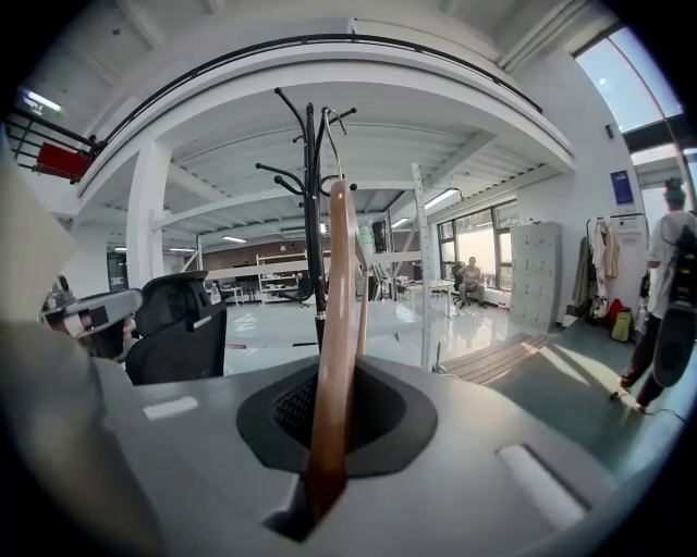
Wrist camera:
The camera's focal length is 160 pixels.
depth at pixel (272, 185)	243 cm
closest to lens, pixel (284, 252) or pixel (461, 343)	pixel (461, 343)
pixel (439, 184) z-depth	252 cm
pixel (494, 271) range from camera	336 cm
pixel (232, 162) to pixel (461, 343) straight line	414 cm
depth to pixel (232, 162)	162 cm
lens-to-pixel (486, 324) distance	252 cm
